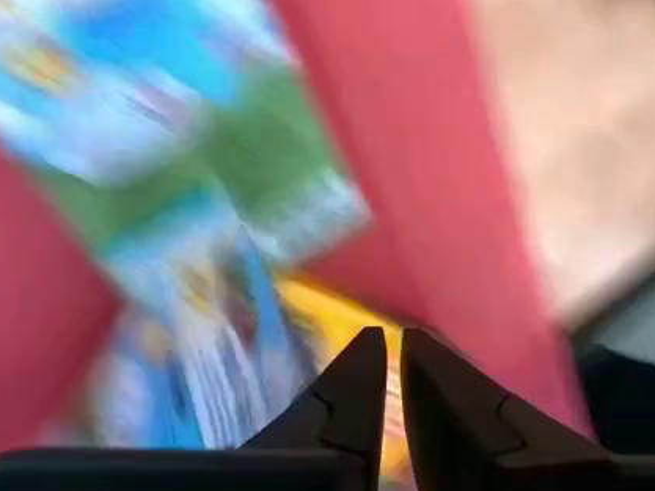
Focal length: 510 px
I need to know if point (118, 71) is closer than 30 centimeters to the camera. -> Yes
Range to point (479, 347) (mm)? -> It's about 251 millimeters away.
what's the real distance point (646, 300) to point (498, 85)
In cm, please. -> Straight line: 17.4 centimeters.
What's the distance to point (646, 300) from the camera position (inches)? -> I'd say 11.4 inches.
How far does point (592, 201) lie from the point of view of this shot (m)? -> The camera is 0.250 meters from point (592, 201).
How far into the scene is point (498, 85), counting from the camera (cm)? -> Close to 20.6 centimeters.
